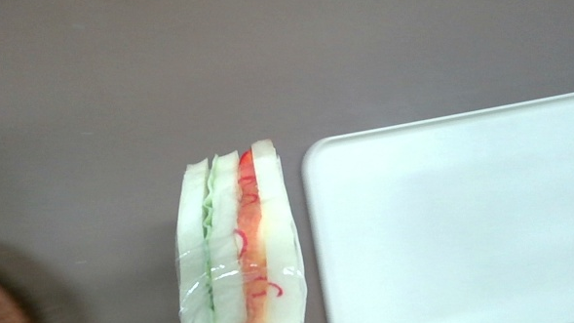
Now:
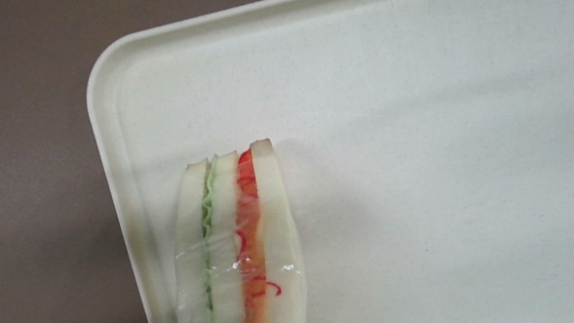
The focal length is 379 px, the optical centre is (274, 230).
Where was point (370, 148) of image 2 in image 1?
[439, 194]
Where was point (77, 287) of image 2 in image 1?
hidden
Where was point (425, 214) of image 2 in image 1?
[466, 229]
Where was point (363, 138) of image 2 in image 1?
[436, 189]
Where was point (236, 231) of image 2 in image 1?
moved
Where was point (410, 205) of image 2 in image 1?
[459, 224]
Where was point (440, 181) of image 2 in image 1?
[474, 212]
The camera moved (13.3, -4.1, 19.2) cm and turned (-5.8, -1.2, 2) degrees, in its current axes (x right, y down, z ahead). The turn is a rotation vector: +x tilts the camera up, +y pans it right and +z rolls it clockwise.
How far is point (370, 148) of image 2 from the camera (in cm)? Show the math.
Match in image 1: (439, 194)
Lens distortion: small
With the camera's turn undone = (439, 194) rotated by (5.8, 1.2, -2) degrees = (449, 148)
Parallax in x = 449 − 370 = 79 px
Pixels from centre = 449 − 274 = 175 px
Depth = (focal length × move right − pixels from centre × move ahead) ÷ parallax = (379 × 13.3 − 175 × 19.2) ÷ 79 = (5040.7 − 3360) ÷ 79 = 1680.7 ÷ 79 = 21.3 cm
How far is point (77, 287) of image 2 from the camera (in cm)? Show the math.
Match in image 1: hidden, so can't triangulate
Depth by eye ≈ 22.8 cm
